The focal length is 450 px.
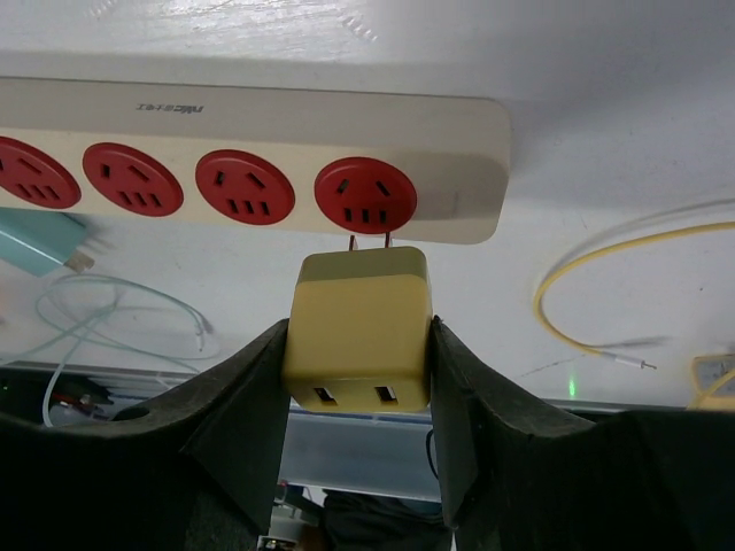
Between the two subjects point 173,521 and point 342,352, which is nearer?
point 173,521

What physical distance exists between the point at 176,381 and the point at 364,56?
0.421 meters

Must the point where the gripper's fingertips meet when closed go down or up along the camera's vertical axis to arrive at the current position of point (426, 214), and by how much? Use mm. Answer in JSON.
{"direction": "up", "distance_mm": 40}

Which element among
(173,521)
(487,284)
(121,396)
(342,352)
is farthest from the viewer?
(121,396)

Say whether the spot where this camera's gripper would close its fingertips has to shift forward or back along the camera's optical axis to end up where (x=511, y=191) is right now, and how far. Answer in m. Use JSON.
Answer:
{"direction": "forward", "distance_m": 0.037}

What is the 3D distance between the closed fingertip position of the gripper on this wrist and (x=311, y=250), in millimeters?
101

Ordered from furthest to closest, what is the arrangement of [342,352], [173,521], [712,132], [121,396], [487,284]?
[121,396] → [487,284] → [712,132] → [342,352] → [173,521]

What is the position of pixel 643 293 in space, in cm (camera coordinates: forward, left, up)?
(23.0, -13.8, -1.0)

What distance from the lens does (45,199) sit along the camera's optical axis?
184 millimetres

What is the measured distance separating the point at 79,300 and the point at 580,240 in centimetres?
34.6

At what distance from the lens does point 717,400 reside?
26.9 centimetres

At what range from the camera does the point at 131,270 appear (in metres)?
0.287

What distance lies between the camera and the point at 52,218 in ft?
0.773

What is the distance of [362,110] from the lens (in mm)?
152

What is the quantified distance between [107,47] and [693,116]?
202 mm

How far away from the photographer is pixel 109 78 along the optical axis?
0.549 feet

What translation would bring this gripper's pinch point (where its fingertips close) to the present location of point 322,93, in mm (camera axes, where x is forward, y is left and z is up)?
(9, 14, 82)

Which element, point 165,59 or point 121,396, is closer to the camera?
point 165,59

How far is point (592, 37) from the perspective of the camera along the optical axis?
0.431ft

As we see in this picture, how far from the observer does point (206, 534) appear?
7.6 cm

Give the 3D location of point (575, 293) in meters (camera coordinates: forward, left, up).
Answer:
(0.239, -0.106, -0.011)

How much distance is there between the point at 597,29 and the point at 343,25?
75 millimetres

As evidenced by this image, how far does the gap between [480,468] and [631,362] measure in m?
0.243

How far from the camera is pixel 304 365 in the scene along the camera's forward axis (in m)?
0.122

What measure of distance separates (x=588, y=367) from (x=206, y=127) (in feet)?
0.930

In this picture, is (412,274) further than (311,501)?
No

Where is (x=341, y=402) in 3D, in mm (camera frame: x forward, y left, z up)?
(129, 10, -37)
